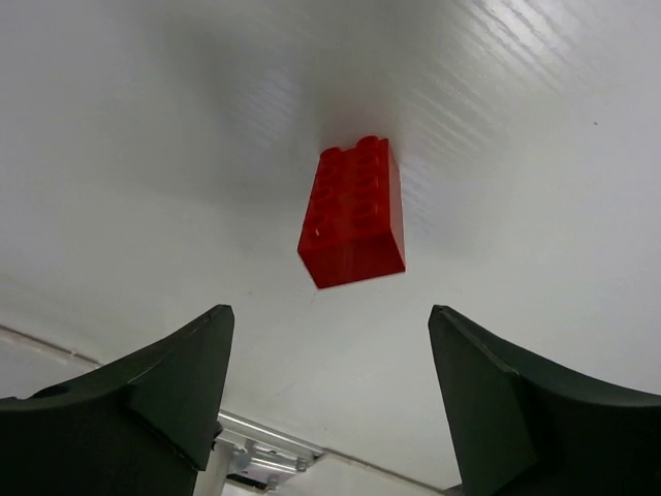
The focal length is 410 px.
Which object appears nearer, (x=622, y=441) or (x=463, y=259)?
(x=622, y=441)

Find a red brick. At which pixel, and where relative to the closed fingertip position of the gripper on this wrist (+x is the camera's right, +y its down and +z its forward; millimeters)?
(353, 211), offset (8, -35, -16)

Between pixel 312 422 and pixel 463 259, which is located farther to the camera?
pixel 312 422

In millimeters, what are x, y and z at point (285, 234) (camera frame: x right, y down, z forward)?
(-26, -10, 206)

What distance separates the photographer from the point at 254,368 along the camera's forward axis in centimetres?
28.7

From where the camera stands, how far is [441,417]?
12.29 inches

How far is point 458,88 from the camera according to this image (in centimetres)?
15.3

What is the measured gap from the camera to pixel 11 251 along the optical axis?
0.752ft

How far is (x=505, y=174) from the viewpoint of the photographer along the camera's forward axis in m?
0.17

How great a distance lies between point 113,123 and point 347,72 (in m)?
0.10

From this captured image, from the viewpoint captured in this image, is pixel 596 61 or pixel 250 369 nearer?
pixel 596 61

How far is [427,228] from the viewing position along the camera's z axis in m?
0.20

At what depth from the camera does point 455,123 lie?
16.2 cm

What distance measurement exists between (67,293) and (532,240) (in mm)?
270

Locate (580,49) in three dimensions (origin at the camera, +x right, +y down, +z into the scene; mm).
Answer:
(85, -72, 141)

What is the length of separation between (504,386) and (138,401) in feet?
0.24

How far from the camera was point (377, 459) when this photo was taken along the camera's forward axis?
369mm

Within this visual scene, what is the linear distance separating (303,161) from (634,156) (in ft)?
0.45
